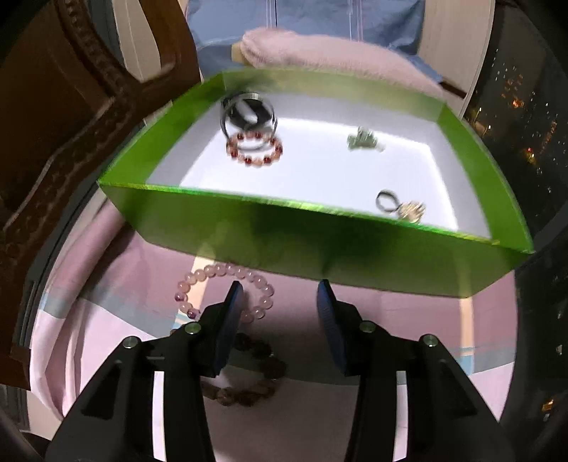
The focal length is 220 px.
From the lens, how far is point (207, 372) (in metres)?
0.062

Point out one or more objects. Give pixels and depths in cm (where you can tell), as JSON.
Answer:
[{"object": "red bead bracelet", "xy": [254, 149]}, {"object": "brown bead bracelet", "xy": [255, 376]}, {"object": "charm", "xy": [399, 206], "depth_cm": 16.8}, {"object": "pink bead bracelet", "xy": [220, 284]}, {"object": "metal bangle", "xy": [248, 112]}]

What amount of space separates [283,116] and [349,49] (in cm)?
21.7

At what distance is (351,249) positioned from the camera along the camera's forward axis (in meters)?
0.098

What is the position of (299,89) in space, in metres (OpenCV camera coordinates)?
(0.021, -0.167, 0.218)

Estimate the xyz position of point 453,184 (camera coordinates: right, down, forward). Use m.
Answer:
(0.168, -0.045, 0.159)

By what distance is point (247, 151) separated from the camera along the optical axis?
21.6 centimetres

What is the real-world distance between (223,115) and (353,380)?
0.271 meters

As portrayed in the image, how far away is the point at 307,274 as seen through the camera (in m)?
0.134

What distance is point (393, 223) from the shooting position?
0.076 metres

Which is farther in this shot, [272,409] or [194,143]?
[194,143]

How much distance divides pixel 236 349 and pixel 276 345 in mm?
24

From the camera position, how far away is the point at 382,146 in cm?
21.5

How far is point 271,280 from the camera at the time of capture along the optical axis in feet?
0.465

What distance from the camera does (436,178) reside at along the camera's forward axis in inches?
7.27

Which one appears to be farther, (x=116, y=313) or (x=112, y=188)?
(x=116, y=313)

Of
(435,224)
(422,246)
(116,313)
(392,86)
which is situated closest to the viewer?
(422,246)

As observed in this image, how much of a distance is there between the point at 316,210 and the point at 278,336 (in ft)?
0.274
